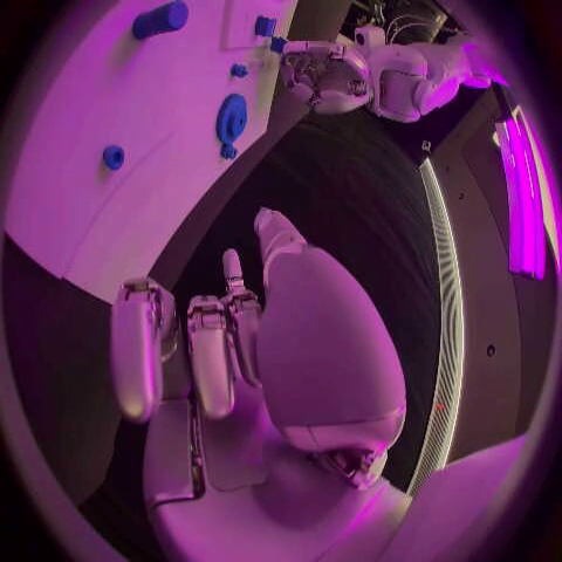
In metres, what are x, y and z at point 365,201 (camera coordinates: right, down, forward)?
(0.589, -0.411, 0.889)

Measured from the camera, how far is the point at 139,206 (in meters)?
0.13

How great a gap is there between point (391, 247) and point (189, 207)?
1.10 m

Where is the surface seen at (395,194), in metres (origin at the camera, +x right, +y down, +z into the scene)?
(0.994, -0.570, 1.024)

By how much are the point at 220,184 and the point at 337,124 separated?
1.40 metres

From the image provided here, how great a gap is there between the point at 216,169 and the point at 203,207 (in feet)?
0.21

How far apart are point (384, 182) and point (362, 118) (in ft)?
2.82

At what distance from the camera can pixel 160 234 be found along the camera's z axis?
0.18 m

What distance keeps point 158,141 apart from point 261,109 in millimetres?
233

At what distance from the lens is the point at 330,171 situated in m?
0.87

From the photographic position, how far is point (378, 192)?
3.143ft

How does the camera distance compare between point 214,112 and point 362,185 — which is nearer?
point 214,112

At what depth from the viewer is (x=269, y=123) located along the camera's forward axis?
1.058 ft

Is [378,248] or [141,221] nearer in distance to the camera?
[141,221]

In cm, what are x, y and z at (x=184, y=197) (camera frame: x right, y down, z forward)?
(-12.9, -9.5, 19.3)

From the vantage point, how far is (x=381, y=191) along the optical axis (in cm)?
97.1

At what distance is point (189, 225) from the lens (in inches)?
9.81

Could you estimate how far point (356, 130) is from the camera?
1.15 metres

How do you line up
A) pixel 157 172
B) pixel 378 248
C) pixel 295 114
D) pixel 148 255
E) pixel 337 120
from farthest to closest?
1. pixel 337 120
2. pixel 378 248
3. pixel 295 114
4. pixel 148 255
5. pixel 157 172

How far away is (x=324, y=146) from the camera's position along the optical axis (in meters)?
0.93

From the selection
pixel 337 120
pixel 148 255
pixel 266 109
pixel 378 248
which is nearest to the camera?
pixel 148 255

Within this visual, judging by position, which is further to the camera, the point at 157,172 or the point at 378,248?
the point at 378,248

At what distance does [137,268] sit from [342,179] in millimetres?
1065
